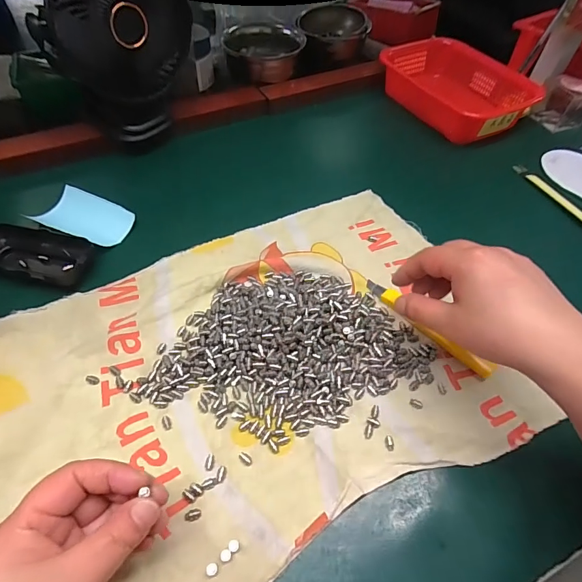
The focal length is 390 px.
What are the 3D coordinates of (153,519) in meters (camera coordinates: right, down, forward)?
(-0.073, 0.121, 0.209)

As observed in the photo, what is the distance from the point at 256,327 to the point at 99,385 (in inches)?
5.31

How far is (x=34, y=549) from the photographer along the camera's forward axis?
19.0 cm

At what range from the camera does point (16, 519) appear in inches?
7.69

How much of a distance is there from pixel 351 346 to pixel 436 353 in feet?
0.246

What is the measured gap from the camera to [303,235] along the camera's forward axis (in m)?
0.433

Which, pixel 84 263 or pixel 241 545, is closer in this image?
pixel 241 545

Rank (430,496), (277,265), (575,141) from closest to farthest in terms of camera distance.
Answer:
1. (430,496)
2. (277,265)
3. (575,141)

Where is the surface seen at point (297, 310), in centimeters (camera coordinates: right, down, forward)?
(0.6, 1.7, 34.8)

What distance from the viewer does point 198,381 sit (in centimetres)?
31.9

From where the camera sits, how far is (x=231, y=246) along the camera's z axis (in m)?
0.420

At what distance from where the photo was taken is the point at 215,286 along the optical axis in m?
0.376

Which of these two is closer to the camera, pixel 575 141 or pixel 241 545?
pixel 241 545

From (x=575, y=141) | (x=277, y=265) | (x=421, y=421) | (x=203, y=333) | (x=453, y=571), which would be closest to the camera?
(x=453, y=571)

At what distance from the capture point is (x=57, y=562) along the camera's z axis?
0.185m

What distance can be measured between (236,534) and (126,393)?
136mm

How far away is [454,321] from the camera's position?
0.265 meters

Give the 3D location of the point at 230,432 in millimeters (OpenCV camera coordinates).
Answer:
(-46, 108, 298)

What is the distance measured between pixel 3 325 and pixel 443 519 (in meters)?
0.380

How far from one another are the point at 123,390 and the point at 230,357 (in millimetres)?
88

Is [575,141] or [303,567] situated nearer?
[303,567]

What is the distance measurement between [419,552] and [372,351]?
0.479 feet

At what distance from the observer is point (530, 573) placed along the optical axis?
0.253 meters
